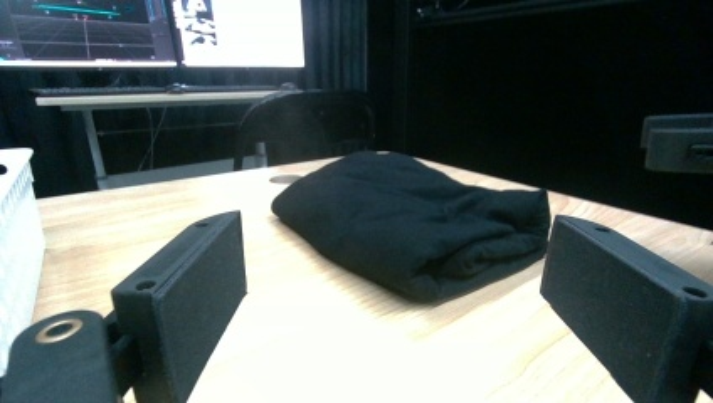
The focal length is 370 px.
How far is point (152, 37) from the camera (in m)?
1.564
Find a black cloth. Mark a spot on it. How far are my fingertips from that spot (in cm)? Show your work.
Where the fingertips would meet: at (387, 225), depth ≈ 11.4 cm
Black cloth: at (431, 235), depth ≈ 22.6 cm
Forward = object depth − fingertip depth = 22.6 − 11.4 = 11.2 cm
Right of the fingertips ≈ 3.7 cm
Down from the fingertips ≈ 1.4 cm
Total distance = √(forward² + right² + down²) = √(11.2² + 3.7² + 1.4²) = 11.9 cm
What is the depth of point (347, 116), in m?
1.030
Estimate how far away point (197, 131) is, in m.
1.933
